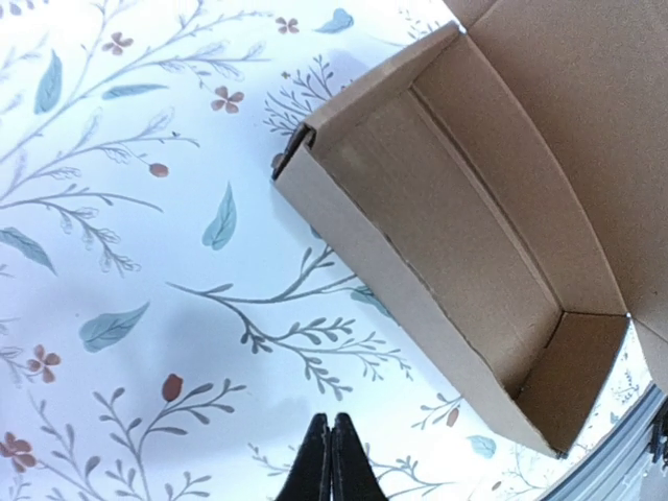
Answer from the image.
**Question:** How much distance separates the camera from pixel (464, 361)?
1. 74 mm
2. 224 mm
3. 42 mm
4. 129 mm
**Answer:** 4. 129 mm

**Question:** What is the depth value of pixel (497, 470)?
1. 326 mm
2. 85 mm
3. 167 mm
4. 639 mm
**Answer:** 3. 167 mm

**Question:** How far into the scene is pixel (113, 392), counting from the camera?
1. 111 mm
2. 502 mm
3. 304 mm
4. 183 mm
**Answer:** 1. 111 mm

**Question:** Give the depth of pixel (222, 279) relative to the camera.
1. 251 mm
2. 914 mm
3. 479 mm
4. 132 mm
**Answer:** 4. 132 mm

